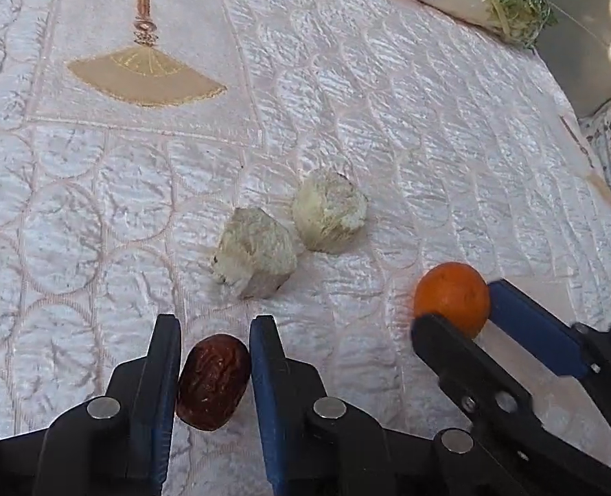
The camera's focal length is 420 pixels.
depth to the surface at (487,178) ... 244 millimeters
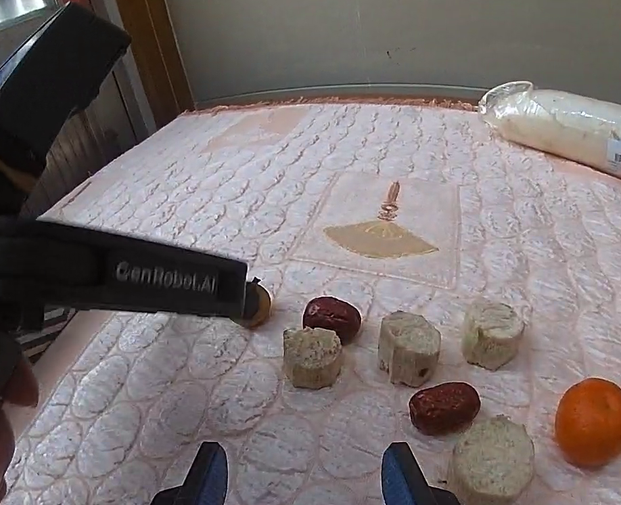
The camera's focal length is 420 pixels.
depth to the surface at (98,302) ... 93 millimeters
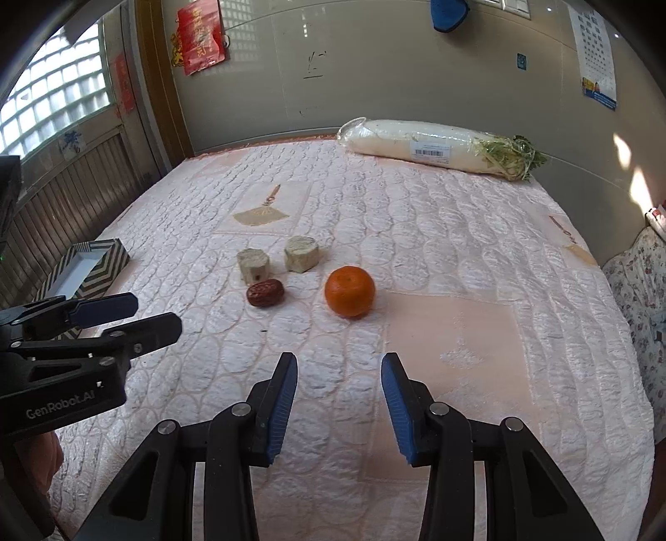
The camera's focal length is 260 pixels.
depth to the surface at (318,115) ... 577 millimeters
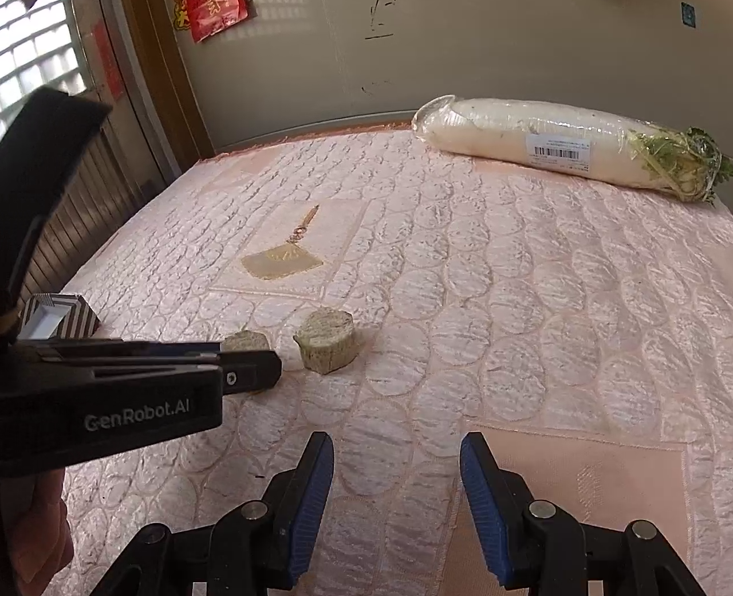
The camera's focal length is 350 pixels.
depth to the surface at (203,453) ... 149 millimeters
